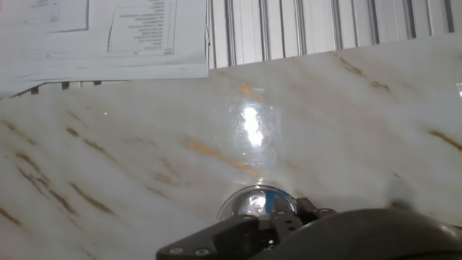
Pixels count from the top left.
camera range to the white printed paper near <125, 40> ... 43.6 cm
